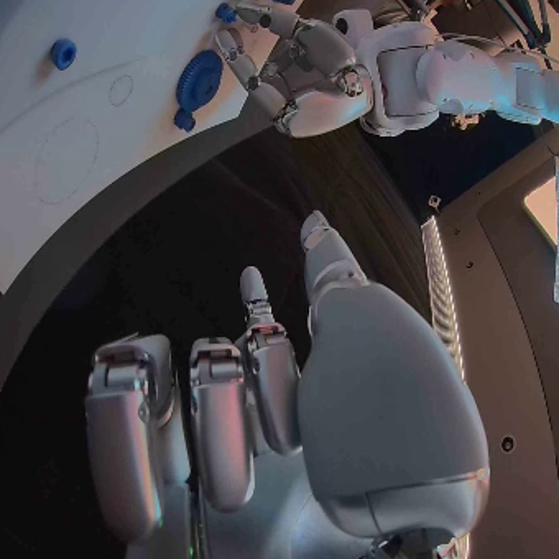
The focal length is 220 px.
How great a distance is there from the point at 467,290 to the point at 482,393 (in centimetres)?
89.4

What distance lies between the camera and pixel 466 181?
219.8 cm

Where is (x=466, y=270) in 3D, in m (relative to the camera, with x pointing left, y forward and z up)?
(-1.928, 1.774, 0.140)

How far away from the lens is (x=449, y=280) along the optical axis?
1.921m

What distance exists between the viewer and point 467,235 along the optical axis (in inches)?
76.36

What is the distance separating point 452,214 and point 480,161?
2.418ft

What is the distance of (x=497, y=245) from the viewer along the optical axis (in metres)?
1.533

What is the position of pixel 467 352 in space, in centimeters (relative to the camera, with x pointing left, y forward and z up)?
(-159.2, 137.8, -45.9)

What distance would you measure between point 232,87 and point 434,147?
285.0cm

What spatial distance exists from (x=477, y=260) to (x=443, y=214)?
0.982 m

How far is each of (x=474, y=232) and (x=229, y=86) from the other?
2.783 metres

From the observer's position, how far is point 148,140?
0.210m

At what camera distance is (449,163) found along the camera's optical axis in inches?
84.69

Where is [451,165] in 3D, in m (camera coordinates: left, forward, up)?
(-2.119, 2.151, 1.265)

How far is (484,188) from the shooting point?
6.516 feet

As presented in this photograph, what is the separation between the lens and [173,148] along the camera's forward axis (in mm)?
289

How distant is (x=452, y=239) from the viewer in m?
2.135
